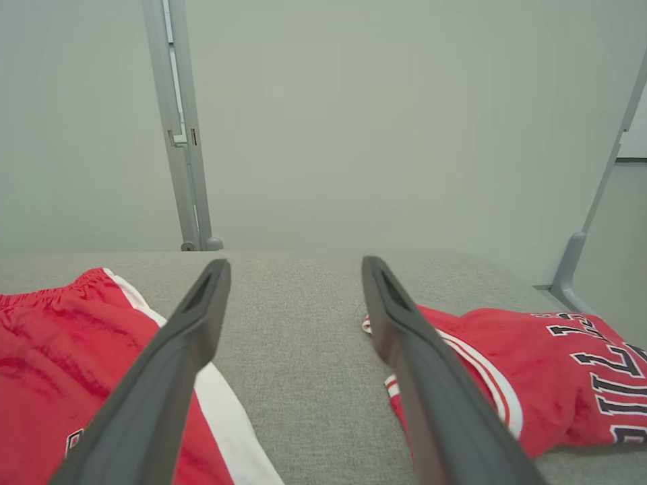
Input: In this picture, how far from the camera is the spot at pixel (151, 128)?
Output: ~67.2 cm
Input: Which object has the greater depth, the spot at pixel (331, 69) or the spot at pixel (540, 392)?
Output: the spot at pixel (331, 69)
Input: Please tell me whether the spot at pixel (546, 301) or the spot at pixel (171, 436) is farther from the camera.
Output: the spot at pixel (546, 301)
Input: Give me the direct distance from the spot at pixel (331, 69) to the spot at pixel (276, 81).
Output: ~11.5 cm
